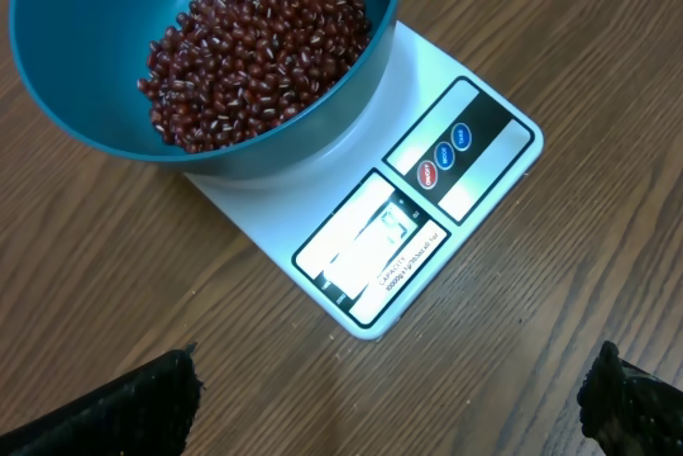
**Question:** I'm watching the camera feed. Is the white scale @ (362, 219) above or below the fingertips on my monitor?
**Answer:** above

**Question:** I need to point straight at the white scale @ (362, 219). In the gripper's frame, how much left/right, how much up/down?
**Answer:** 1.9cm left; 2.0cm down

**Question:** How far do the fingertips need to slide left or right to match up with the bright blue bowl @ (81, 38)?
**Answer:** 15.2cm left

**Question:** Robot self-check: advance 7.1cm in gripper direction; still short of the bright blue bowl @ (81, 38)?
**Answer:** yes

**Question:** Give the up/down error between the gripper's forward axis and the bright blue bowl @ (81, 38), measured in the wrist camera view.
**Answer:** 6.8cm up

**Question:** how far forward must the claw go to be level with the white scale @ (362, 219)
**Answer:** 13.0cm

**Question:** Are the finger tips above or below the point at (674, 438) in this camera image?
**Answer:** above

